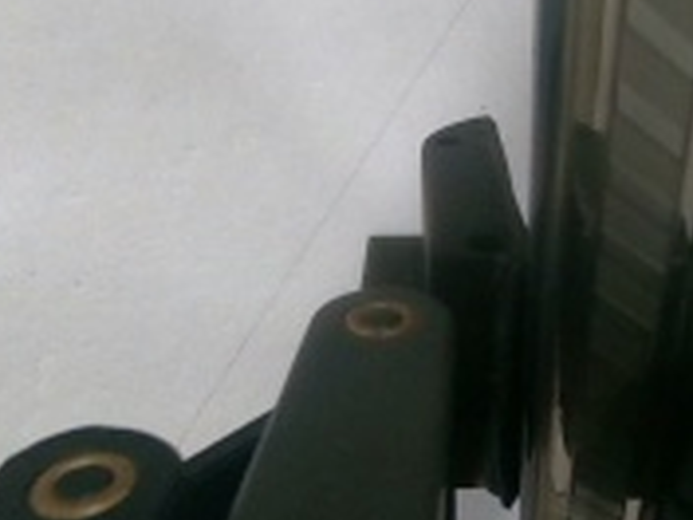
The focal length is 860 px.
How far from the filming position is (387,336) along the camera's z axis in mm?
80

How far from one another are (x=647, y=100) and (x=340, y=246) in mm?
119

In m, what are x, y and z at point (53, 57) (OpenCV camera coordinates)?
(-0.059, -0.042, 0.186)

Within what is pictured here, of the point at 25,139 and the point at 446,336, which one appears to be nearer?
the point at 446,336

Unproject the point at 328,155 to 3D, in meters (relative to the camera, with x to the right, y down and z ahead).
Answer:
(-0.003, -0.023, 0.190)

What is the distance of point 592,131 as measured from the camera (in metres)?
0.07

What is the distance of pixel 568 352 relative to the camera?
78 mm

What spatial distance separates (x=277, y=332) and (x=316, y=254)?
20mm

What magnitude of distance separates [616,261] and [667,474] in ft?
0.09

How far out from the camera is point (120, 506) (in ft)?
0.21

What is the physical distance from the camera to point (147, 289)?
0.17 metres

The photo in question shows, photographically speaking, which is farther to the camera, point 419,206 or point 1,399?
point 419,206

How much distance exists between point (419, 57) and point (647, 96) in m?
0.15

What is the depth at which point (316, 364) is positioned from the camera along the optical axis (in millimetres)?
76

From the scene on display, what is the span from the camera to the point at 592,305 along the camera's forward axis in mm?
74

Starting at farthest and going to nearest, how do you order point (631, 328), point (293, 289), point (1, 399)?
1. point (293, 289)
2. point (1, 399)
3. point (631, 328)

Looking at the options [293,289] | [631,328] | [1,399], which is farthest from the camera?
[293,289]

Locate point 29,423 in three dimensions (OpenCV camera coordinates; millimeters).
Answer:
(-52, 27, 150)

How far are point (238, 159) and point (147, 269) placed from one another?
32 millimetres

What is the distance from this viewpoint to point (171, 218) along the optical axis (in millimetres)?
174

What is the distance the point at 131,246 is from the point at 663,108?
12.4 centimetres

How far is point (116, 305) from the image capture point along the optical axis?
16.3cm

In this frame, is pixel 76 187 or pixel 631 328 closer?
pixel 631 328
